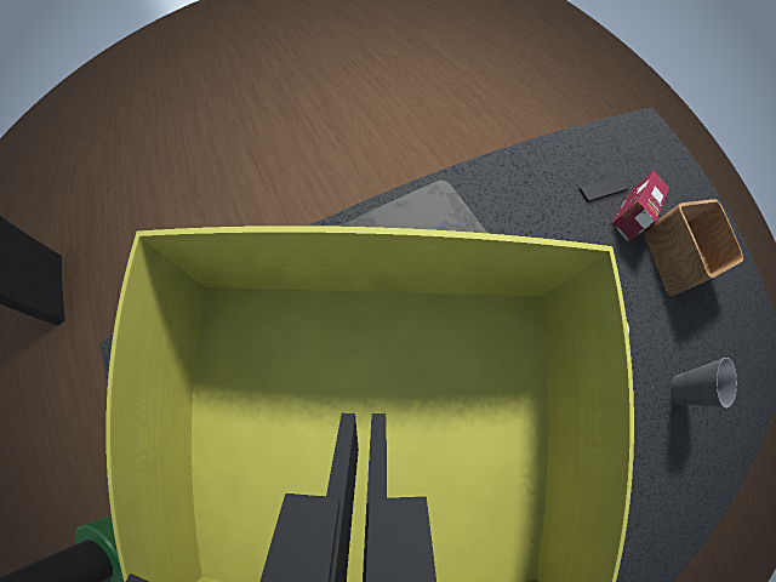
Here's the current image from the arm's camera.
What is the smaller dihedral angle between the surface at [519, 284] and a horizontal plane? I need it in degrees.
90
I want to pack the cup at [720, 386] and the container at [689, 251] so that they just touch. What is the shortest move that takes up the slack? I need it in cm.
10.1
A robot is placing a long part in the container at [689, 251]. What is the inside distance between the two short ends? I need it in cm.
15.1
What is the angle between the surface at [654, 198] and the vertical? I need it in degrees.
90
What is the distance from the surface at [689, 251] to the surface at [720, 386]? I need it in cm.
17.8
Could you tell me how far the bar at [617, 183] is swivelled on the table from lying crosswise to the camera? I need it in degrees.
21
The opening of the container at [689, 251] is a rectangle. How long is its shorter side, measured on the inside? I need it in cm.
9.7
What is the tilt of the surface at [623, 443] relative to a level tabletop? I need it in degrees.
88
